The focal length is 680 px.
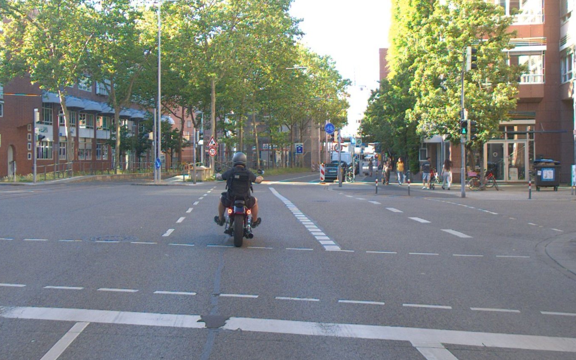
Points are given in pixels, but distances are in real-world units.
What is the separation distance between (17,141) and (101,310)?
70.2 metres

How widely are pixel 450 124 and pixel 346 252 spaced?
26908mm

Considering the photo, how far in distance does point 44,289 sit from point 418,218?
37.0ft

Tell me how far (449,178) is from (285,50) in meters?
23.3

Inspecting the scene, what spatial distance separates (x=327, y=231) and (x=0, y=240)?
6458 mm

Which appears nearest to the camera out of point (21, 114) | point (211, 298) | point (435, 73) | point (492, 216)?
point (211, 298)

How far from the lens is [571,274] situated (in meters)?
9.57

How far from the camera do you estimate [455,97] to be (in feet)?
115

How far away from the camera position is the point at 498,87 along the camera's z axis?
112ft

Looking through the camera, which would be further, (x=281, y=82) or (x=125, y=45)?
(x=281, y=82)

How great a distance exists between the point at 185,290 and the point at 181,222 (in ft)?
27.0

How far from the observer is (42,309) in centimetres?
683

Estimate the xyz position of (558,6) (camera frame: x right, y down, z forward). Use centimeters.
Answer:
(1695, -1038, 4331)

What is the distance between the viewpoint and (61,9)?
47.8 m

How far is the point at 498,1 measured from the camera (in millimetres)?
45453

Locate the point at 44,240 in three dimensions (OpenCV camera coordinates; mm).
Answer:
(-4497, 1059, 12491)

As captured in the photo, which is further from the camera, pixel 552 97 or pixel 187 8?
pixel 187 8

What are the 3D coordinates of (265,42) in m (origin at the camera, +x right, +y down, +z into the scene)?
(-1.67, -9.74, 50.49)

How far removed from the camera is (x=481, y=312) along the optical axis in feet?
23.6

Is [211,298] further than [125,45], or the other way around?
[125,45]

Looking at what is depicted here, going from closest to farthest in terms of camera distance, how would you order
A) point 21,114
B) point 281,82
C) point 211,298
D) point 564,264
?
point 211,298 → point 564,264 → point 21,114 → point 281,82

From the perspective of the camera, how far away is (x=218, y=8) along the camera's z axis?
47616mm

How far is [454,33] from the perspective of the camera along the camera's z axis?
38804mm
